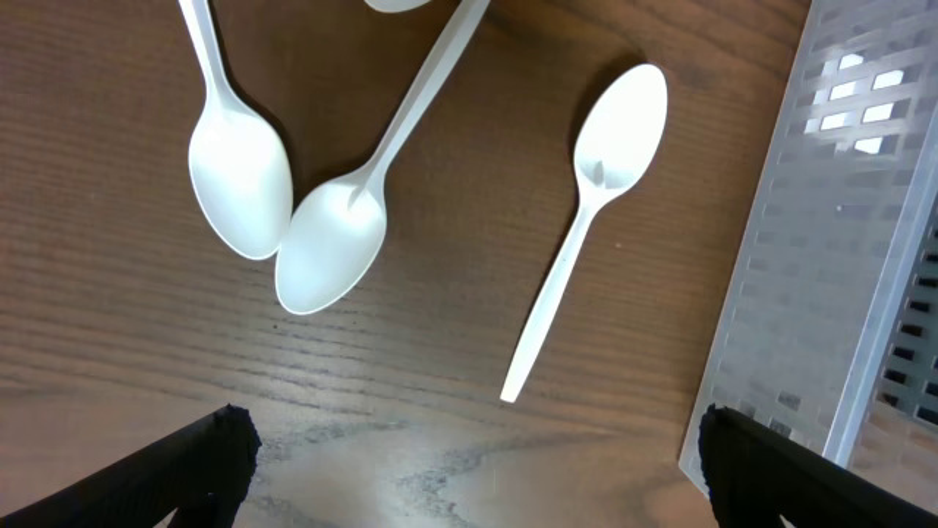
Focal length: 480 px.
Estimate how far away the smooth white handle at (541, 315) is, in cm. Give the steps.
Real size ≈ 10.3 cm
Edges: (506, 401), (586, 207)
Size in the image = √((586 - 506)² + (401 - 207)²) = 210 px
Distance = focal length × real size / size in the image = 480 × 10.3 / 210 = 23.5 cm
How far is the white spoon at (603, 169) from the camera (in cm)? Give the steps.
Real size ≈ 14.0 cm
Edges: (519, 339), (655, 66)
Size in the image = √((655 - 519)² + (339 - 66)²) = 305 px
Distance = focal length × real size / size in the image = 480 × 14.0 / 305 = 22.0 cm
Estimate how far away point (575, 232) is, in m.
0.229
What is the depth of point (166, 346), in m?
0.201
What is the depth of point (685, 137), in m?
0.235
